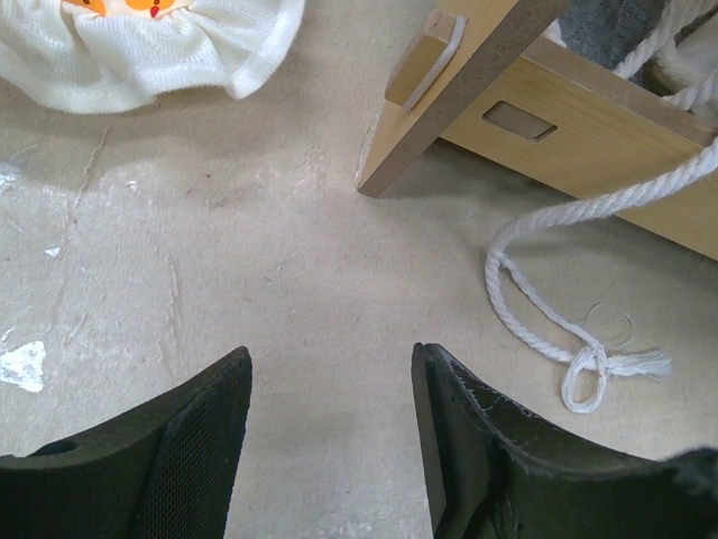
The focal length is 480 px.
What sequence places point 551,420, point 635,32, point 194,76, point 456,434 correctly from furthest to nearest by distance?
point 551,420 > point 635,32 > point 194,76 > point 456,434

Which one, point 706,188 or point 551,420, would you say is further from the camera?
point 551,420

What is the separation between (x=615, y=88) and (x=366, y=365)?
0.13 metres

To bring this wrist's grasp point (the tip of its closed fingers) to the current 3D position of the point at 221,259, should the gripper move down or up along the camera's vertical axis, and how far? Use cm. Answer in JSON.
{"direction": "up", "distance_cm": 2.9}

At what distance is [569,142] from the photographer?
0.15m

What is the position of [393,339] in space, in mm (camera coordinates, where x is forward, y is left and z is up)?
(208, -15, -30)

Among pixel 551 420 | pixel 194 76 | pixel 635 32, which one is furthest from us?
pixel 551 420

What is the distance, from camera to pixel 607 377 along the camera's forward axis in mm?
231

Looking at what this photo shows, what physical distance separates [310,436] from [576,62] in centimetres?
15.9

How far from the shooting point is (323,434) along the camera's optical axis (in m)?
0.19

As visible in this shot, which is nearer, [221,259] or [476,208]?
[221,259]

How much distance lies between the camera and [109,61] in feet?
0.49

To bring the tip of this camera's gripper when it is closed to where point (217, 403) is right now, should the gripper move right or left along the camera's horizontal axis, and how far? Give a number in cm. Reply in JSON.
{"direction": "left", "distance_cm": 2.6}

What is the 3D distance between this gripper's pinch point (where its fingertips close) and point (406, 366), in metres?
0.07

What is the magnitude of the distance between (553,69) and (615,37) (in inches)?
2.69

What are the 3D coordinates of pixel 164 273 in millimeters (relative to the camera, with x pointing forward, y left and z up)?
(188, 76, -2)

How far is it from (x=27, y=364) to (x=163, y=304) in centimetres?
4.9

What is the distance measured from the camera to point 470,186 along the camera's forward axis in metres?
0.23

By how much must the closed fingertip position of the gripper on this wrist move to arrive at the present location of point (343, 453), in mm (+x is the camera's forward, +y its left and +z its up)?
(46, 0, -49)

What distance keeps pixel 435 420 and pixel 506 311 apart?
10.9 cm

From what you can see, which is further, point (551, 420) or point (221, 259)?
point (551, 420)

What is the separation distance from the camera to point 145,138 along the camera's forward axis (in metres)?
0.19

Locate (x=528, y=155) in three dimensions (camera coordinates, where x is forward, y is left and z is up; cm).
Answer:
(16.7, -5.9, 4.0)

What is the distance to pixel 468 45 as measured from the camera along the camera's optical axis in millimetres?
121

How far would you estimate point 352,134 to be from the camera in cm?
21.9

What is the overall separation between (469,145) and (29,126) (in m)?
0.17

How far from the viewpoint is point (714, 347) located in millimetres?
255
